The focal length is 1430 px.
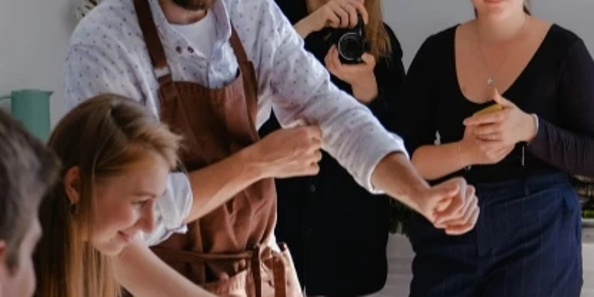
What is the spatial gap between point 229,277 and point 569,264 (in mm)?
1227

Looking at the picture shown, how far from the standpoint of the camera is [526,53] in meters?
3.46

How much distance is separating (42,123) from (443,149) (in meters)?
1.41

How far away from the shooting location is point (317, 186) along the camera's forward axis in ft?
12.0

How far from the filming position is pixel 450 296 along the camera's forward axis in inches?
133

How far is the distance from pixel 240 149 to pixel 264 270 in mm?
217

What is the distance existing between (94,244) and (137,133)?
172 millimetres

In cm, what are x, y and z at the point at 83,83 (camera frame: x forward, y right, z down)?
(243, -36, -11)

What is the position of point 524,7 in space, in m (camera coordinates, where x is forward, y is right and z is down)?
(3.76, 0.60, -0.37)

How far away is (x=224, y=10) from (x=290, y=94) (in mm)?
216

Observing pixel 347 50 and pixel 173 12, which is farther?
pixel 347 50

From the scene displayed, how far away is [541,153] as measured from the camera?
10.9 feet

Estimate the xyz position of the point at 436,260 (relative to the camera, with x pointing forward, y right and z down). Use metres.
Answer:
(3.44, 0.33, 0.27)

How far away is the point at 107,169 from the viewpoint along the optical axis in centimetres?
208

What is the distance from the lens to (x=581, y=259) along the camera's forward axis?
3646 millimetres

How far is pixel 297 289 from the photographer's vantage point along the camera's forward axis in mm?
2592

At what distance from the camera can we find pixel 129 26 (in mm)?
2490

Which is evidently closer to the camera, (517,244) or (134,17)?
(134,17)

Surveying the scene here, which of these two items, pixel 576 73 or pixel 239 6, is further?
pixel 576 73

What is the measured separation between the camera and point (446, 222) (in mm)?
2496

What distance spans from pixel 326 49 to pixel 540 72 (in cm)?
53
